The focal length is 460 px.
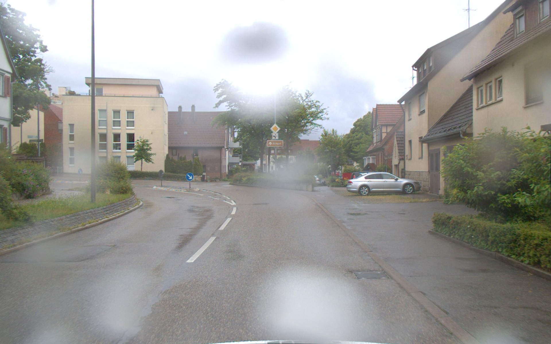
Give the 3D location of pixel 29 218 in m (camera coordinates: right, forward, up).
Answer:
(-5.74, 10.63, -1.09)

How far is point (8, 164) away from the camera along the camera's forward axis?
11.2 m

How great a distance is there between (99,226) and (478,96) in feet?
53.2

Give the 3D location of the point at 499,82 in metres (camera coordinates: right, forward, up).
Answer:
(8.64, 18.21, 3.26)

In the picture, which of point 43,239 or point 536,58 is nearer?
point 43,239

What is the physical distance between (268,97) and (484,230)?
32.2 metres

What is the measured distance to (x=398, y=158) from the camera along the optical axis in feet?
135

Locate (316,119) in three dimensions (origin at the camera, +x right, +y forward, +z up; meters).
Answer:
(3.00, 38.60, 3.92)

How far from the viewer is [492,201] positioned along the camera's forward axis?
9964 mm

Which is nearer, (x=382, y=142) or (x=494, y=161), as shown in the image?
(x=494, y=161)

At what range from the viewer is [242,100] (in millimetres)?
43054

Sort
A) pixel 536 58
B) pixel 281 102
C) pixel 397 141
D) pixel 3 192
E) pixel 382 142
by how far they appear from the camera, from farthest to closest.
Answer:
pixel 382 142 > pixel 397 141 > pixel 281 102 > pixel 536 58 > pixel 3 192

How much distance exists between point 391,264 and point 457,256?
55.2 inches

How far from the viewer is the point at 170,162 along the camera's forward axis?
59.6 metres

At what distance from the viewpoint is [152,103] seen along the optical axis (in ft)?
193

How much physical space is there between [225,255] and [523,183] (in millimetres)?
6317

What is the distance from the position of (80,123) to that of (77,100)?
2.75 metres

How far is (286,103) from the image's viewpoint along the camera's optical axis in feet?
127

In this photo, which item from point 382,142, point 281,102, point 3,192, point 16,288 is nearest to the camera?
point 16,288

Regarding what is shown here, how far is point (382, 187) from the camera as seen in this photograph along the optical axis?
97.9ft

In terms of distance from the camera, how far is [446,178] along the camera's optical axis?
10.6m

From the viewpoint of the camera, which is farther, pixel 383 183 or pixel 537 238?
pixel 383 183

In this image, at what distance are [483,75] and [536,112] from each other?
16.6ft
